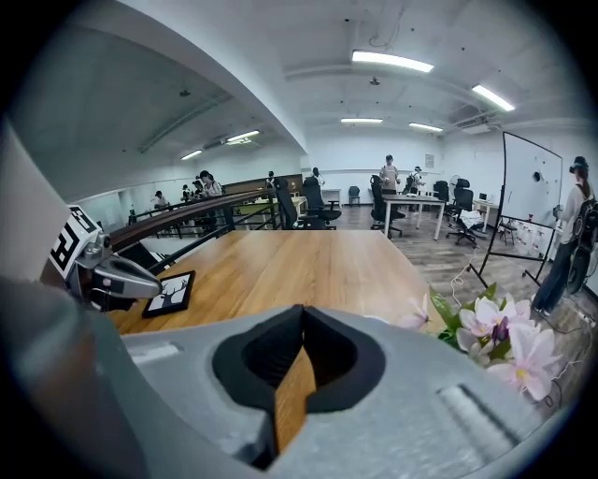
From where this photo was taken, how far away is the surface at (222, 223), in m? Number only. 3.33
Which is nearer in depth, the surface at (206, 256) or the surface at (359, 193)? surface at (206, 256)
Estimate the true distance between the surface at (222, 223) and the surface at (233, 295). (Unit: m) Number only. 3.52
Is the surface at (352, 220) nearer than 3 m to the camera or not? Nope.
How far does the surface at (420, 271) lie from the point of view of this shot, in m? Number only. 1.48
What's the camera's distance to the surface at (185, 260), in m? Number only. 0.57
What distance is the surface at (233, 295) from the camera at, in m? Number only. 0.37
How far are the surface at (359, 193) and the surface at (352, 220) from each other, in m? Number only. 2.12
